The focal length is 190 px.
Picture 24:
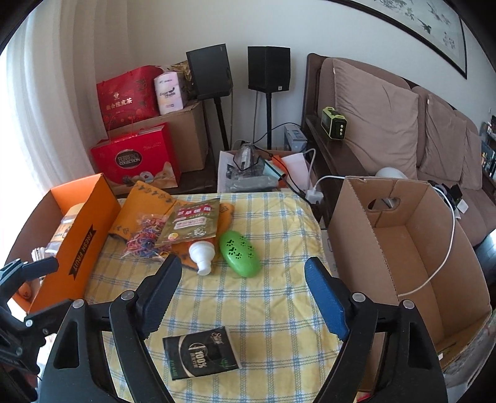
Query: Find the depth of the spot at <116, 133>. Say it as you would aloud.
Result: Fifty-nine centimetres
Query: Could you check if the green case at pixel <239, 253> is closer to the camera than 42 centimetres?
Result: Yes
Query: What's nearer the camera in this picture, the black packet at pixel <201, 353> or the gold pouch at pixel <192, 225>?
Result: The black packet
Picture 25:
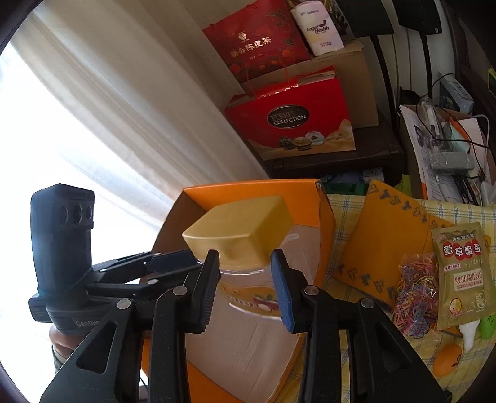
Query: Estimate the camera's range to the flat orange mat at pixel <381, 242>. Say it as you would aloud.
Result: Seventeen centimetres
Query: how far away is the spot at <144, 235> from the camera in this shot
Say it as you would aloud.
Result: Forty-four centimetres
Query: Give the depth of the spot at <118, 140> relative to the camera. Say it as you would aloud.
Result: Twenty-three centimetres
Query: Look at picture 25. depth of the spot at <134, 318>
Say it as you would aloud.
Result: Six centimetres
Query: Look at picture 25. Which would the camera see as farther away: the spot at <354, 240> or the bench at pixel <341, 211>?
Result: The bench at pixel <341, 211>
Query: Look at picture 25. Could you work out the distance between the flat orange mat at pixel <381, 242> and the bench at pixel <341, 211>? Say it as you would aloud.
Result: Eight centimetres
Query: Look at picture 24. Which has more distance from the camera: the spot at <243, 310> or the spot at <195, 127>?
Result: The spot at <195, 127>
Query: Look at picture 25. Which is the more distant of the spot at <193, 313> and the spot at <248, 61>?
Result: The spot at <248, 61>
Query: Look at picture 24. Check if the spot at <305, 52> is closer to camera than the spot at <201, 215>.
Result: No
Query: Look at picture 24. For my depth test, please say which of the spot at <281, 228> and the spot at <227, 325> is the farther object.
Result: The spot at <281, 228>
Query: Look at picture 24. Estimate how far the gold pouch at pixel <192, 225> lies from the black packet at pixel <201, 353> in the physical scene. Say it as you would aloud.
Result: Seventeen centimetres
